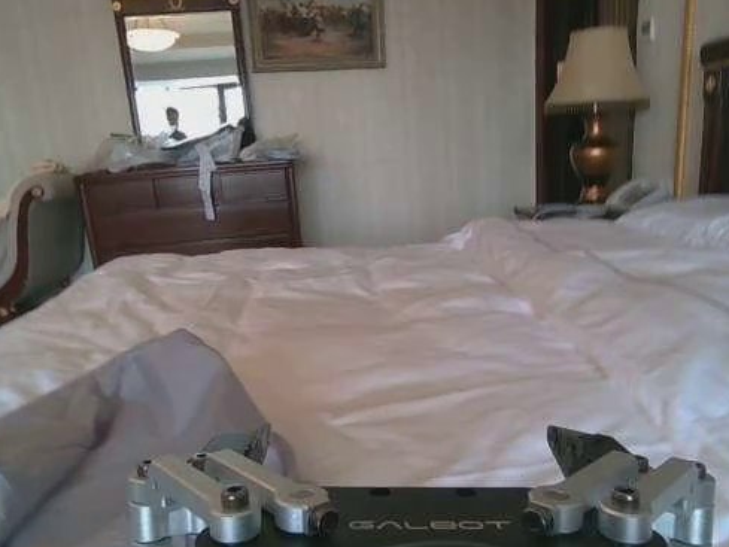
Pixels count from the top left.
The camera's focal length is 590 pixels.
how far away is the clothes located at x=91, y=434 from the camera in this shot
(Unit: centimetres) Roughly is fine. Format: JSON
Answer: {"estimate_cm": 52}
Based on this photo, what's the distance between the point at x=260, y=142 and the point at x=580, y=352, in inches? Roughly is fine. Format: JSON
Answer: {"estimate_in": 112}
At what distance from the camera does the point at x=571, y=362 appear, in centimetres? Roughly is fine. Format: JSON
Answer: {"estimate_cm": 79}
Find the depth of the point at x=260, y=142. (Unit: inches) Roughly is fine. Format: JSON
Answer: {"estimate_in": 133}
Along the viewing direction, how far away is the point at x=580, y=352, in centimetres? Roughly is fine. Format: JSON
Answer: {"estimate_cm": 82}
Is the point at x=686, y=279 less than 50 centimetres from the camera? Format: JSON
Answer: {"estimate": false}
